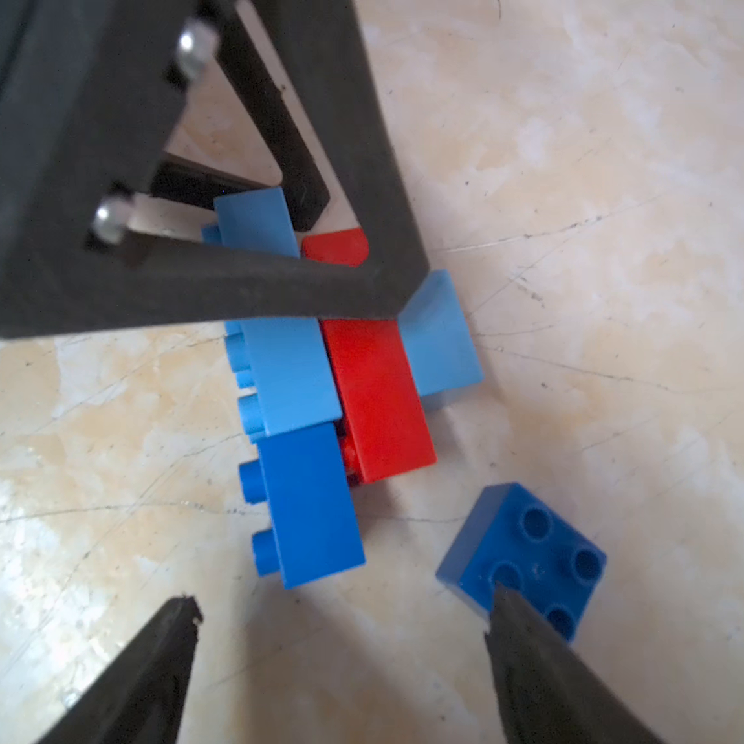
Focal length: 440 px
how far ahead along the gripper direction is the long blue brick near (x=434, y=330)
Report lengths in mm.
49 mm forward.
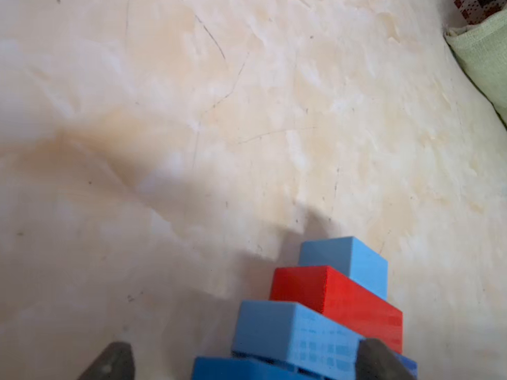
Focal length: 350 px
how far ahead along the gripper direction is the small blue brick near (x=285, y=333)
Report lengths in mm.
25 mm forward.
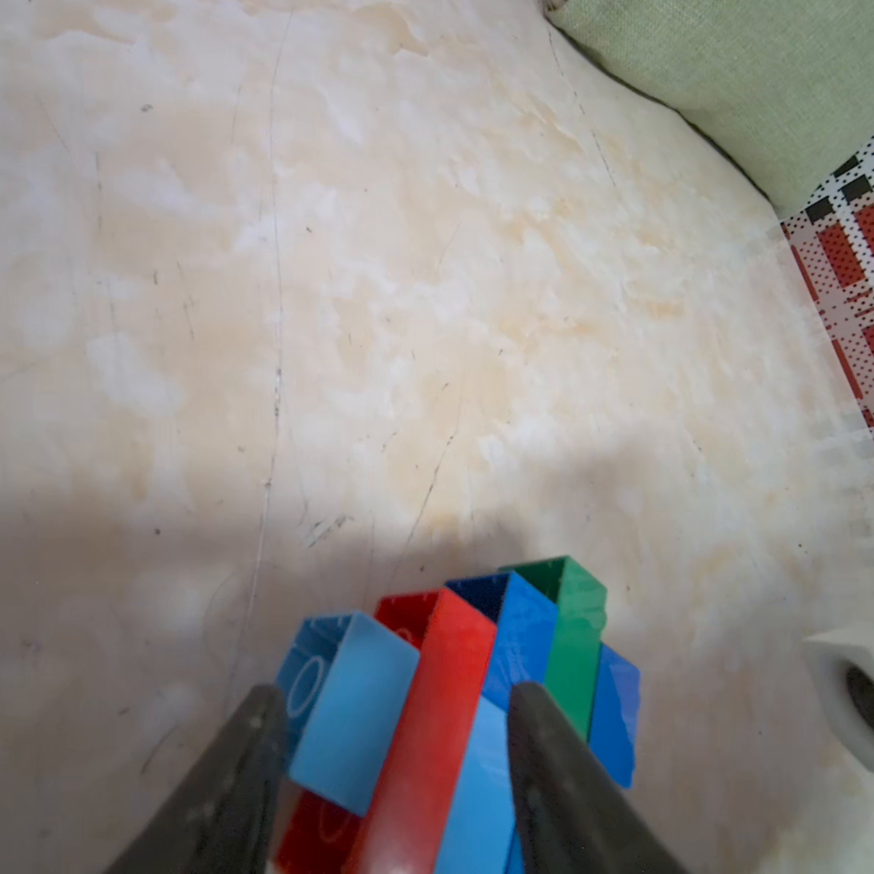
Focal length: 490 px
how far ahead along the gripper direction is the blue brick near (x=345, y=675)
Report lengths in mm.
8 mm forward.
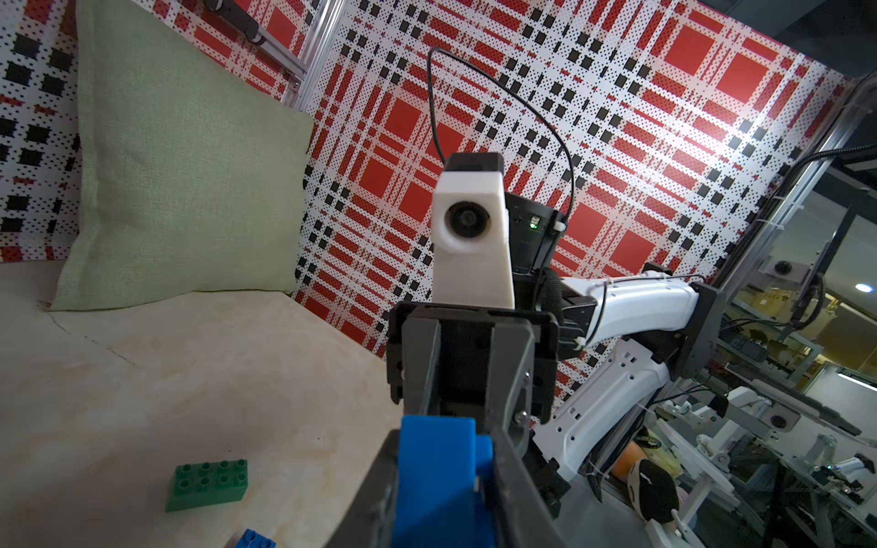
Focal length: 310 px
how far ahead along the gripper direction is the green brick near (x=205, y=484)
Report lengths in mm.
122 mm forward.
